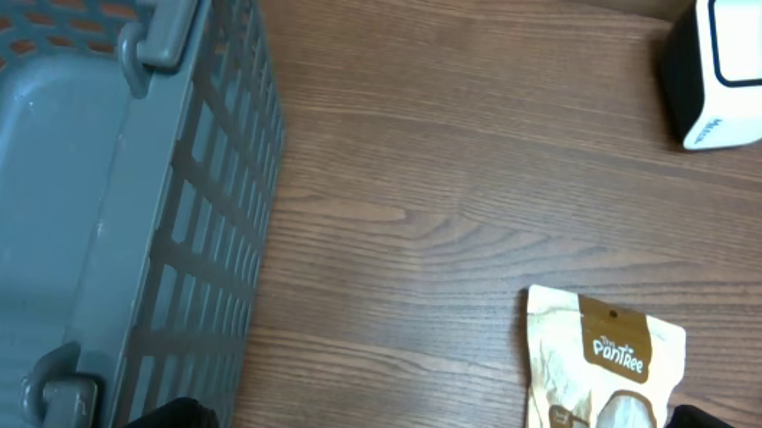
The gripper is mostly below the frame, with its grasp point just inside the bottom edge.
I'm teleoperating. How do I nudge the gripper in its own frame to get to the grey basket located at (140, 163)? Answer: 3.9 in to the left; 1.3 in up; 3.3 in forward.
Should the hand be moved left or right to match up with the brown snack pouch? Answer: Right.
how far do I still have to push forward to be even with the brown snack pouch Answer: About 9.1 in.
